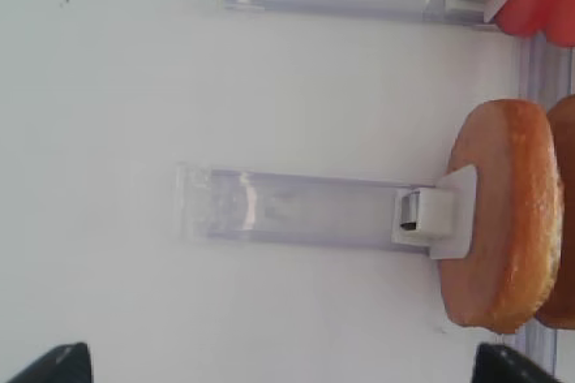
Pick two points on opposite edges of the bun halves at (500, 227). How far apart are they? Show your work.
Actual size ≈ 8.7 cm
Edges: (478, 327), (528, 102)
Size in pixels = sqrt((528 - 478)^2 + (327 - 102)^2) = 230 px
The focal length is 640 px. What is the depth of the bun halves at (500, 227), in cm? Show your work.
Distance from the camera = focal length * actual size / size in pixels = 640 * 8.7 / 230 = 24.2 cm
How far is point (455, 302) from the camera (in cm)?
26.8
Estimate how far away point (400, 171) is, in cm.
31.8
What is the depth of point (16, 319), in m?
0.31
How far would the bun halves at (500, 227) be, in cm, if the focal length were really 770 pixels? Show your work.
Distance from the camera = focal length * actual size / size in pixels = 770 * 8.7 / 230 = 29.1 cm
